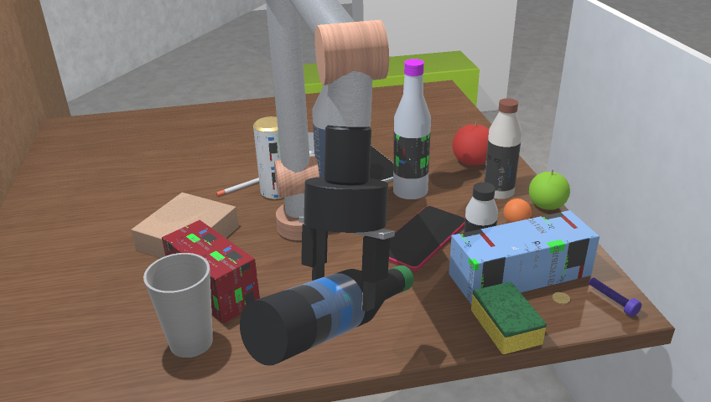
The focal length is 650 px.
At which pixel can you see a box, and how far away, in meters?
(224, 267), 0.831 meters

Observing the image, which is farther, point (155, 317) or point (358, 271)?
point (155, 317)

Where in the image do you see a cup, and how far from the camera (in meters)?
[184, 305], 0.748 meters

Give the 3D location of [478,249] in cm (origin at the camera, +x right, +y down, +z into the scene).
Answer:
(16.3, 6.5, 86.4)

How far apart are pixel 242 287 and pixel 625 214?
940 millimetres

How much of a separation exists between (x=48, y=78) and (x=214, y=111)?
929 mm

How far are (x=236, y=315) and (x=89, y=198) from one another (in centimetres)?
43.4

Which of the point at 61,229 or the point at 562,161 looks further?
the point at 562,161

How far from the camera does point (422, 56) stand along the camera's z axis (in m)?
2.70

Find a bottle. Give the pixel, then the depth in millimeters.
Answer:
[313, 313], 597 millimeters

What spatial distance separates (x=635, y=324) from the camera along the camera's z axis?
836 millimetres

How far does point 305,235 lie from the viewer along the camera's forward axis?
2.230ft

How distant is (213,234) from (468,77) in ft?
6.18

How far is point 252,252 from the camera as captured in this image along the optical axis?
0.98 metres

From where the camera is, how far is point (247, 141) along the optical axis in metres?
1.30

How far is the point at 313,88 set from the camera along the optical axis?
2476mm

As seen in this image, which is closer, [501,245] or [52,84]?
[501,245]

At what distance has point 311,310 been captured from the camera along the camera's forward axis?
1.959 feet

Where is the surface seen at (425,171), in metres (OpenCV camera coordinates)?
(0.117, -0.050, 1.088)

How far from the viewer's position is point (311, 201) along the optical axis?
631 mm
